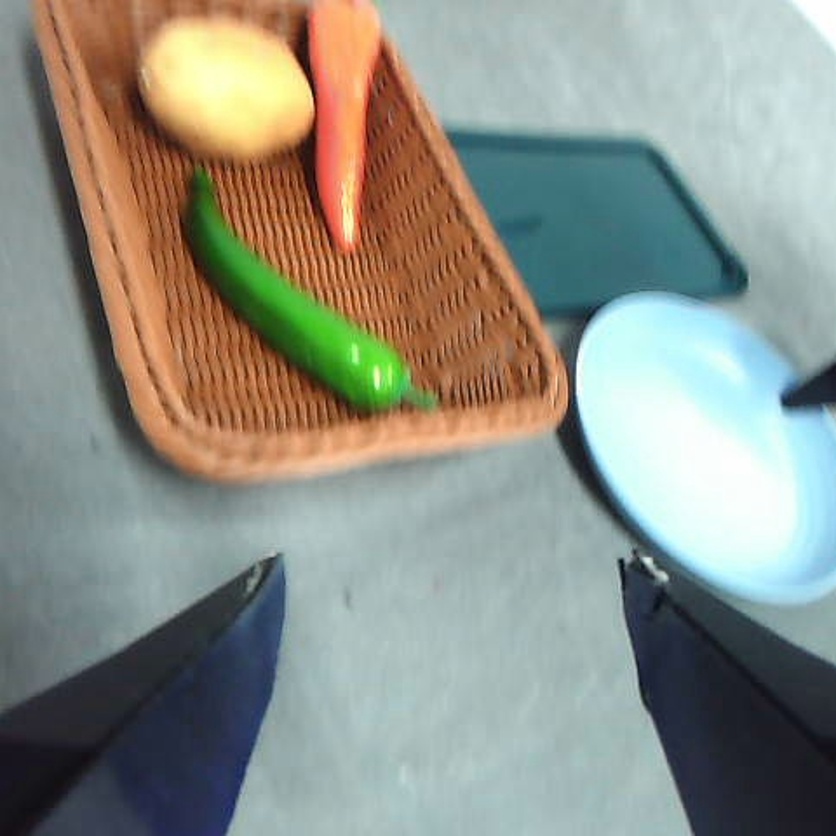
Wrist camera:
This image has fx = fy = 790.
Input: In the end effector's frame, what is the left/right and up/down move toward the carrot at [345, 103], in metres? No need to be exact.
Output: To center the carrot at [345, 103] on the tool axis, the gripper moves 0.06 metres left and 0.08 metres up.
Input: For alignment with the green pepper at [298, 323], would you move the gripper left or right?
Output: That's left.
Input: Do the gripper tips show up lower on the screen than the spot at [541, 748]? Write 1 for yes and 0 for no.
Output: 0.
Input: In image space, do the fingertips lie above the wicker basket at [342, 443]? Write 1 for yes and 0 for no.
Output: 0.
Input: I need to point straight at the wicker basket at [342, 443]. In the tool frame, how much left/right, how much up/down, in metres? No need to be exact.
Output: Go 0.04 metres left and 0.04 metres down.
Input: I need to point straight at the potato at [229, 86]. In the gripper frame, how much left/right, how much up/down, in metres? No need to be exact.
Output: Move the gripper 0.11 metres left and 0.09 metres up.
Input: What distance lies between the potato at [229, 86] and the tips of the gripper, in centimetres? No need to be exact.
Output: I'd put it at 34 centimetres.
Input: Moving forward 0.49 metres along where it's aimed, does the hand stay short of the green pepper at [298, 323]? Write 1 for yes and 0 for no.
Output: 0
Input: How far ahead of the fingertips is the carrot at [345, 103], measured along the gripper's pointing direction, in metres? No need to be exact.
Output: 0.35 metres from the fingertips.
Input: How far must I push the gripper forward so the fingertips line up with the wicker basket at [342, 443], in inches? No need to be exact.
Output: 7 inches from the fingertips.
